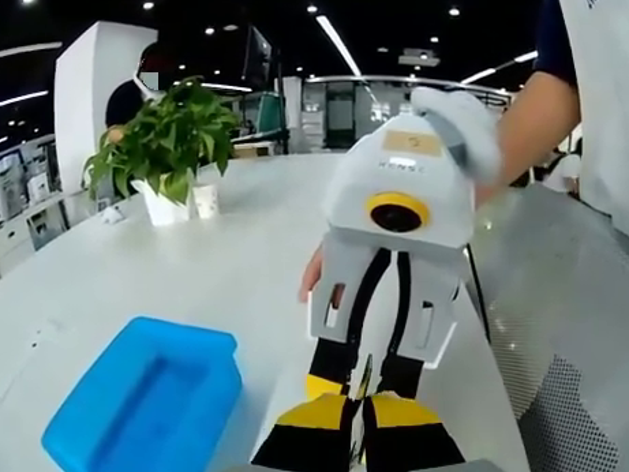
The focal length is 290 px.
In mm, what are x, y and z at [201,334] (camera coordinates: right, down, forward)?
(-96, 78, 214)

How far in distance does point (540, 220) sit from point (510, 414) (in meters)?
0.213

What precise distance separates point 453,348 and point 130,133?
27.61 inches

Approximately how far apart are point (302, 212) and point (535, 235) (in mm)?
488

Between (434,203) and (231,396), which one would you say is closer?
(434,203)

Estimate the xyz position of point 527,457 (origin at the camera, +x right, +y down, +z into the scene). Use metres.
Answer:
(0.156, 0.166, 0.122)

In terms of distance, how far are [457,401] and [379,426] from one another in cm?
15.8

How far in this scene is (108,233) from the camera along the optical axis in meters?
0.655

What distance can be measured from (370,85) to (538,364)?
5764 mm

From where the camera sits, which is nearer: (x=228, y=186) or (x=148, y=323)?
(x=148, y=323)

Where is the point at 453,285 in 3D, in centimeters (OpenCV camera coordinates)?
(7.7, 2.7, 14.5)

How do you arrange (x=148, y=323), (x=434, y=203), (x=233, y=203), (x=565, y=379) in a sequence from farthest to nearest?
1. (x=233, y=203)
2. (x=148, y=323)
3. (x=565, y=379)
4. (x=434, y=203)

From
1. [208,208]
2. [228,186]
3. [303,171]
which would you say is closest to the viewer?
[208,208]

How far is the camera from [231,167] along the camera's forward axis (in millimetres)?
1489

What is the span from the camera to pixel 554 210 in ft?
0.757

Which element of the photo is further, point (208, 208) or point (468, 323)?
point (208, 208)

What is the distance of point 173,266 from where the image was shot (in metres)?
0.441

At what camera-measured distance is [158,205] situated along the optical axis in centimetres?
62.4

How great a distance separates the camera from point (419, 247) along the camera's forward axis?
14.8cm

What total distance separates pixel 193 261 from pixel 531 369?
49.2 cm

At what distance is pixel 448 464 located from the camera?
4.8cm

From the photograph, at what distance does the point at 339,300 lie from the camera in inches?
6.32

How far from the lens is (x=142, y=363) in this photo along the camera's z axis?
22.6 cm
